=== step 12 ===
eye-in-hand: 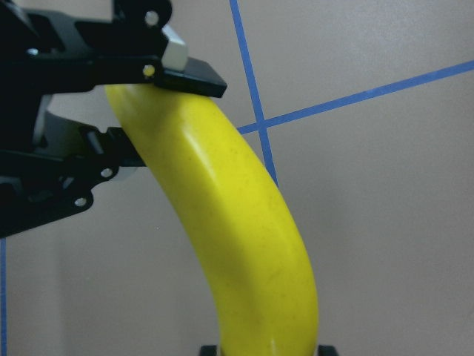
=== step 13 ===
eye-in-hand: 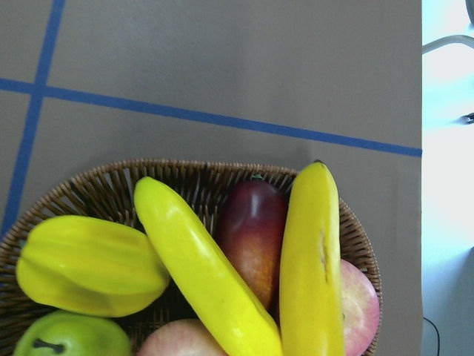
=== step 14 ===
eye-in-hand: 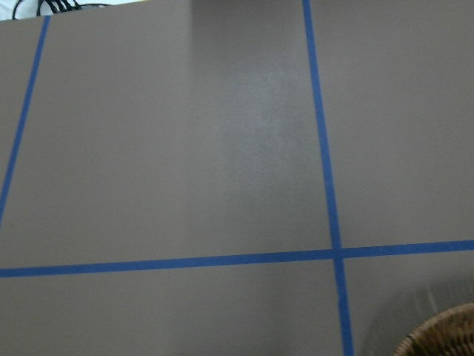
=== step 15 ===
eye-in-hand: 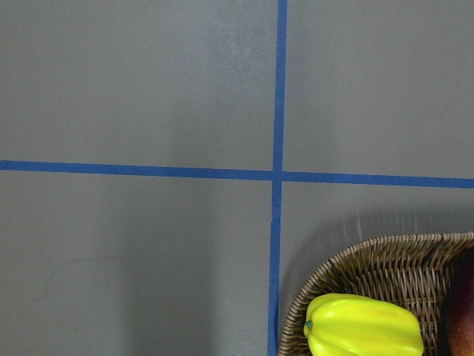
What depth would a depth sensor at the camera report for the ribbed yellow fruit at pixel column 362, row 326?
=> Roughly 29.3 centimetres from the viewpoint.
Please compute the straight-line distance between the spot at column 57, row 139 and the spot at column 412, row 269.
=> That's roughly 38.6 centimetres.
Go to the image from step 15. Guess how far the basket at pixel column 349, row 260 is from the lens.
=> Looks like 32.0 centimetres.
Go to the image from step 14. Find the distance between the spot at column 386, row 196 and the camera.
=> Looks like 37.9 centimetres.
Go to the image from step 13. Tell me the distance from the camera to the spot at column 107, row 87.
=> It's 29.3 centimetres away.
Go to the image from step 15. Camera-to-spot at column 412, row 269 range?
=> Maybe 33.5 centimetres.
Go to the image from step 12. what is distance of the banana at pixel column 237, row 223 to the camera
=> Approximately 12.7 centimetres.
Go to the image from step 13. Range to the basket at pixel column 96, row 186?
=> It's 24.9 centimetres away.
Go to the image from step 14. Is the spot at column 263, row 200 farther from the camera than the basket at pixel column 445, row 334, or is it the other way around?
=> The more distant is the spot at column 263, row 200.
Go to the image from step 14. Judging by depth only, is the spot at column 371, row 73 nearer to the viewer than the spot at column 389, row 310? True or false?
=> False.
